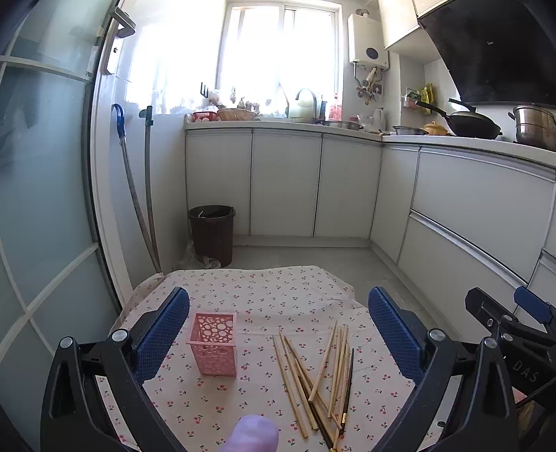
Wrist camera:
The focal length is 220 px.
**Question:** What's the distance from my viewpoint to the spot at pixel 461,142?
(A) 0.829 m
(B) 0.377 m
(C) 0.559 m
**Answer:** (C)

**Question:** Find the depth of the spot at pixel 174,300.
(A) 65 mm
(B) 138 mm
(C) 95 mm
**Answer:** (C)

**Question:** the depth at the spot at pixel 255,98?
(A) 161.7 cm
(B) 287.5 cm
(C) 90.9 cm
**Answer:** (A)

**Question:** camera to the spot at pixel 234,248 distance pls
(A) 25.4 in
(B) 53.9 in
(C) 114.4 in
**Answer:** (B)

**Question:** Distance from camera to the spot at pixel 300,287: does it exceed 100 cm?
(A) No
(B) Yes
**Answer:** (A)

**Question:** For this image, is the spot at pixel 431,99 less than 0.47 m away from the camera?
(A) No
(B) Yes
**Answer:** (A)

